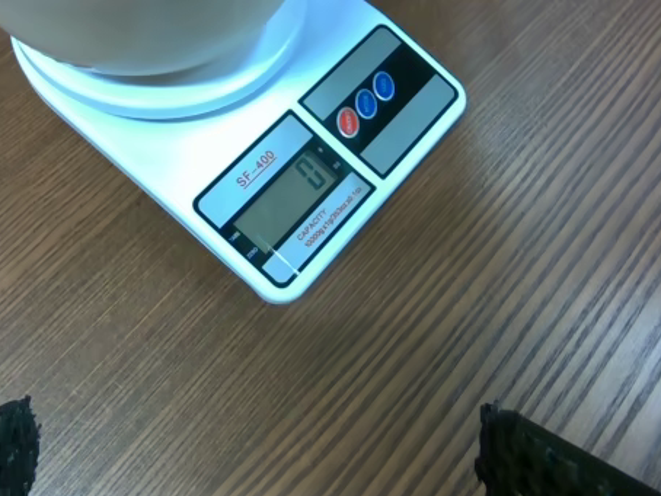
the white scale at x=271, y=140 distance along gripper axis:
15cm
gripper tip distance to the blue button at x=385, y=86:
19cm
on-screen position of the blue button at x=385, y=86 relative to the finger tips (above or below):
Above
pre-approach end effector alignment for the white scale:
Right: 0cm, up: 3cm
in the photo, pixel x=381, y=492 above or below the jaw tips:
Below
